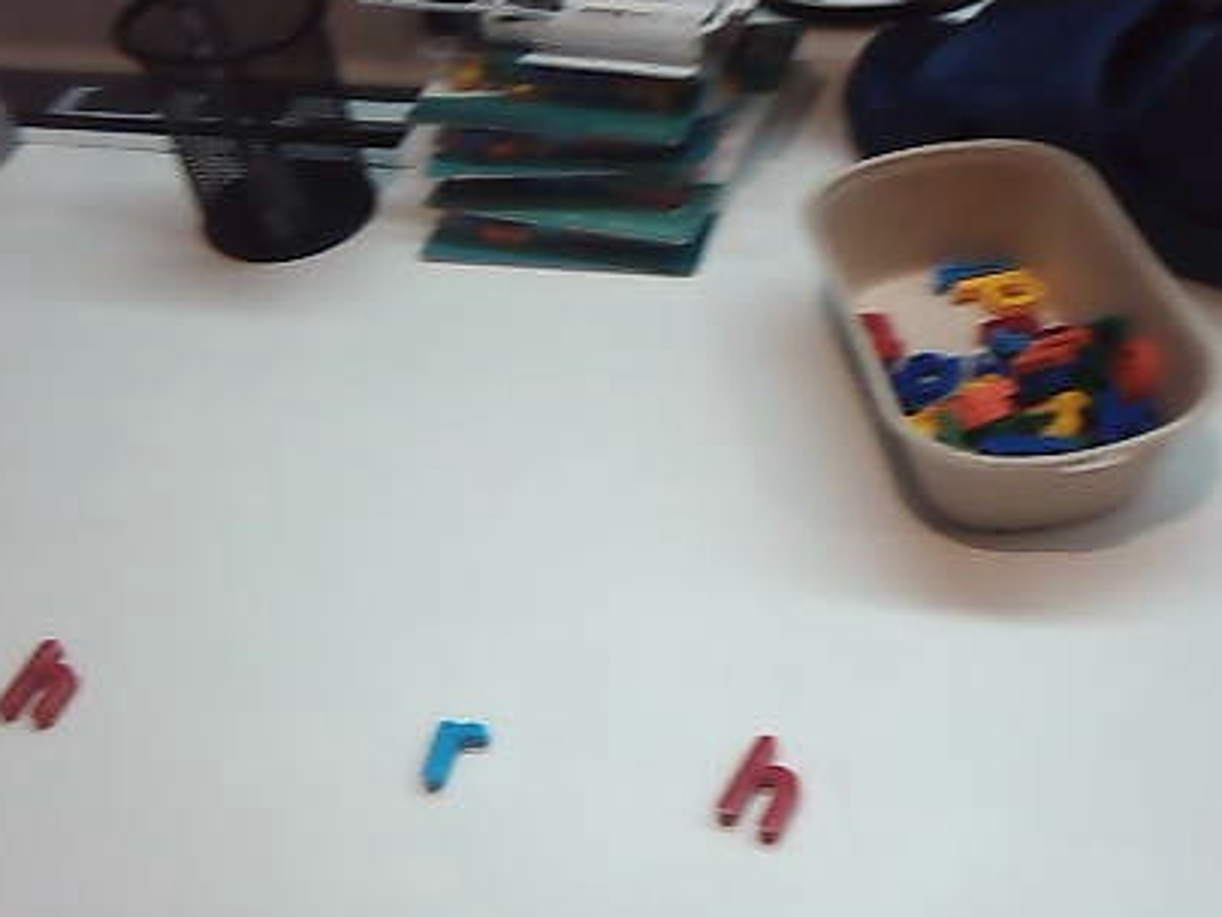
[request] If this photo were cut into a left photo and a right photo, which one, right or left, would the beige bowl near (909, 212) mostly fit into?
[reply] right
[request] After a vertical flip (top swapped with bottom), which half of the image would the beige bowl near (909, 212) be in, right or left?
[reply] right
